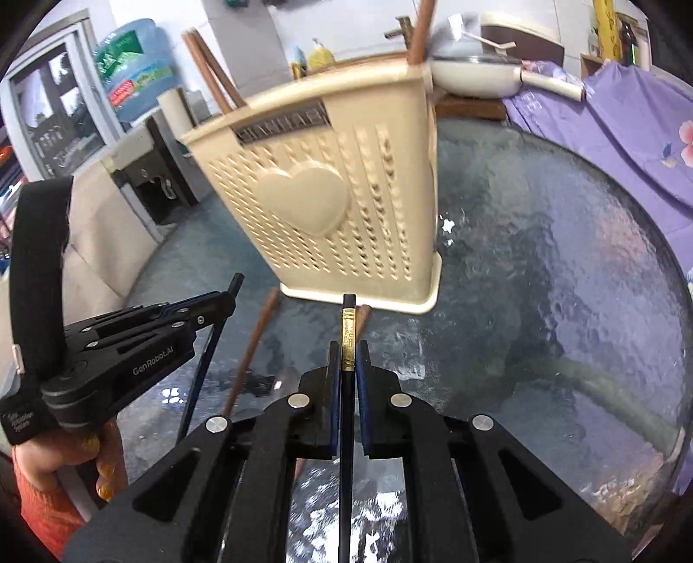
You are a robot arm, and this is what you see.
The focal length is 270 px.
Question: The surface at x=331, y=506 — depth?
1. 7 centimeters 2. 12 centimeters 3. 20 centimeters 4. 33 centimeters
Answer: 2. 12 centimeters

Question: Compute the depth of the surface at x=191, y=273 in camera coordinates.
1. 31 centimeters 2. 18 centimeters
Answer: 1. 31 centimeters

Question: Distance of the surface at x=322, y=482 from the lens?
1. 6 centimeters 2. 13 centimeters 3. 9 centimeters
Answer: 2. 13 centimeters

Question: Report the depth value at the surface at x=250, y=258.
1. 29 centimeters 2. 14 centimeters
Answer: 1. 29 centimeters

